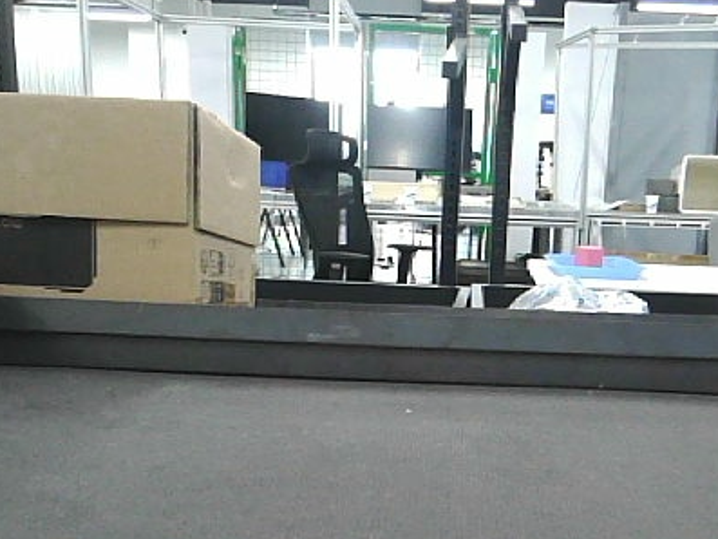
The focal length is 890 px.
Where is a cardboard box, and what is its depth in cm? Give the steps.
Pixel: (93, 198)
Opposite edges: (60, 295), (68, 98)
Span in the image = √((68 − 60)² + (295 − 98)²) = 197 px
Physical span ≈ 20.5 cm
Distance from the camera = focal length × physical span / span in the image = 890 × 20.5 / 197 = 92.6 cm
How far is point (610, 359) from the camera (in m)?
0.932
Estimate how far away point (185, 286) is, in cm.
96.2
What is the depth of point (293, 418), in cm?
81.2
